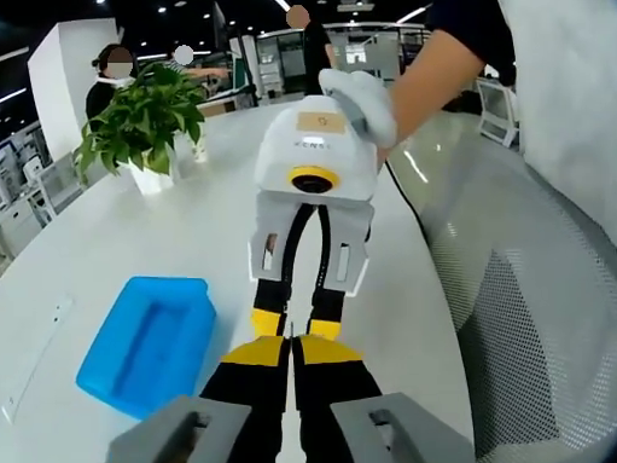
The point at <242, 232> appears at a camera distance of 41.2 cm.
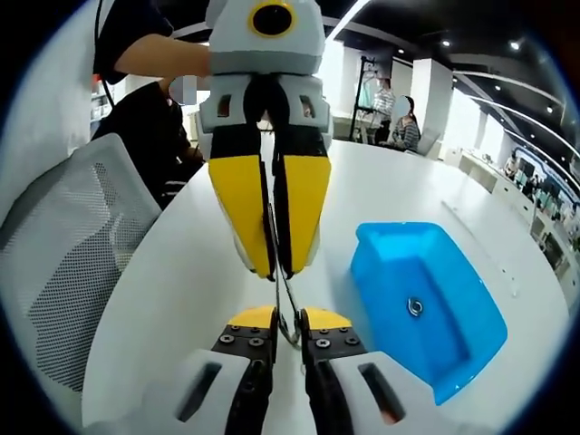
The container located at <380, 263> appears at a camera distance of 13.2 cm.
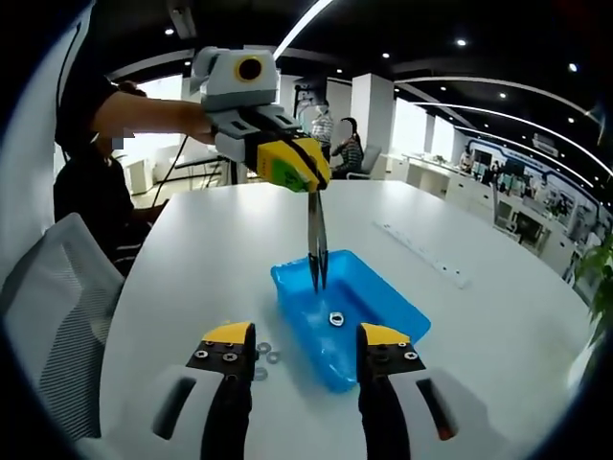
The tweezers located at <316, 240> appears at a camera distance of 15.2 cm.
